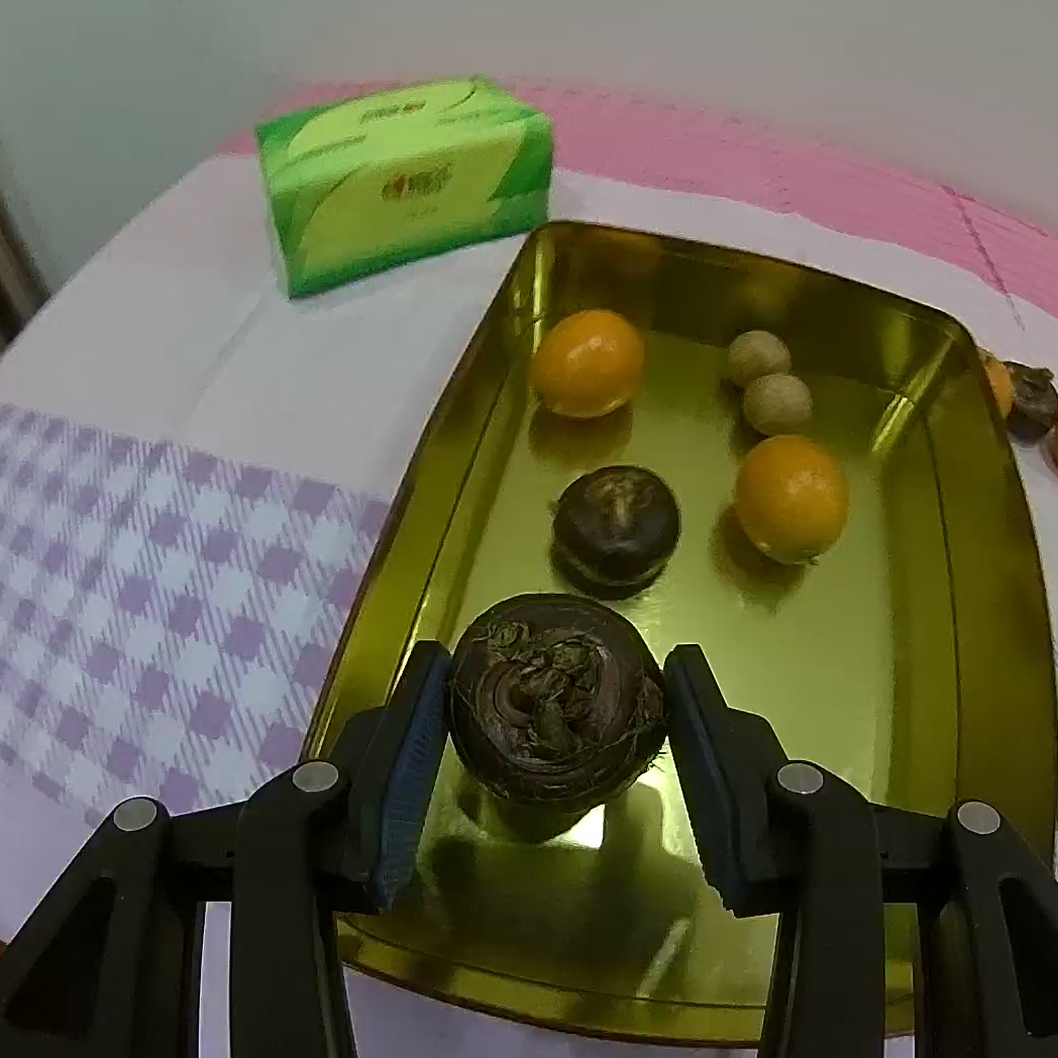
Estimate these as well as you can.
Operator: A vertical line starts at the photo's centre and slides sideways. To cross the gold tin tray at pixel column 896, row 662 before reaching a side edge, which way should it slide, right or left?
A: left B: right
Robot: B
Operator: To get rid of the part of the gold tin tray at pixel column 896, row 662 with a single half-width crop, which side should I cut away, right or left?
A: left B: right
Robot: B
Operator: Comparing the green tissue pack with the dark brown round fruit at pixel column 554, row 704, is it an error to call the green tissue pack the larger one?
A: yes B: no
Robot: B
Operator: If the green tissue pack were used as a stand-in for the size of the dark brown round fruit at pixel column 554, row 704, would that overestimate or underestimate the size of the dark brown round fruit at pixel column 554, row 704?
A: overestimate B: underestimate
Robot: A
